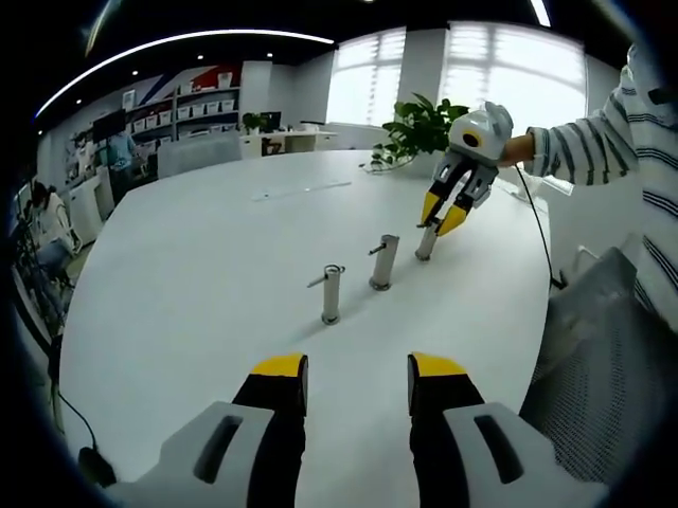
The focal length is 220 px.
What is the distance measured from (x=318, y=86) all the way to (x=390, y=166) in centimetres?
419.9

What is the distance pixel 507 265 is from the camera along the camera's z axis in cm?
35.4

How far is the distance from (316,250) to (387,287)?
0.119m

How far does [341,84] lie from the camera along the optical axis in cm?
311.4

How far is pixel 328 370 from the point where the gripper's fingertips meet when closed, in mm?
72

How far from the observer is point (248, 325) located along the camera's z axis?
7.82 inches

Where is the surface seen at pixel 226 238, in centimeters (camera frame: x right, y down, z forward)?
(-20.7, -3.3, 32.1)

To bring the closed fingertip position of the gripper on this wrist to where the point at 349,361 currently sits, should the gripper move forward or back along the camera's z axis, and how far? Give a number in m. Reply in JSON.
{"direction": "forward", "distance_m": 0.068}

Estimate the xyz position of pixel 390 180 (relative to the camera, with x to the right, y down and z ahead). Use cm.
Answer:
(12.3, -26.6, 72.3)

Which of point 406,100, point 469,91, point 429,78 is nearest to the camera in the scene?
point 469,91

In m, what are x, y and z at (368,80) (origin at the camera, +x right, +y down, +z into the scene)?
(0.222, -2.815, 2.729)

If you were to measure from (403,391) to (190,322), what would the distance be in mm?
220

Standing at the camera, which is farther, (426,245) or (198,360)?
(426,245)

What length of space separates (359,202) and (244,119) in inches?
125.76

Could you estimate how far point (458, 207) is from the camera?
0.871 feet

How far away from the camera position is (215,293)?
0.225m

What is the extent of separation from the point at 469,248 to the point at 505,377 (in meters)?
0.268

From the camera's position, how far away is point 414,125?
29.89 inches

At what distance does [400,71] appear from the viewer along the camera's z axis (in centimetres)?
220.5

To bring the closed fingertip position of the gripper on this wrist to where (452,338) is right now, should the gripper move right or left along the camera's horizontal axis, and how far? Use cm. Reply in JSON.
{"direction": "right", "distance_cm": 10.2}

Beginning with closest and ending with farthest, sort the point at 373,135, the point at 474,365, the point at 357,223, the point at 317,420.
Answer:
the point at 317,420 < the point at 474,365 < the point at 357,223 < the point at 373,135

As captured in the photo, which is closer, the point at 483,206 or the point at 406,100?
the point at 483,206

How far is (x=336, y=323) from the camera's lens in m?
0.218

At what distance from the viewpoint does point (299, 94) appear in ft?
13.061

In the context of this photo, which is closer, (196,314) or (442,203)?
(196,314)

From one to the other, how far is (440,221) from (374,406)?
0.765 ft

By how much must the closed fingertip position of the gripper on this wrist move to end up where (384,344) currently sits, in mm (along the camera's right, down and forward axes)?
(25, 23, 87)
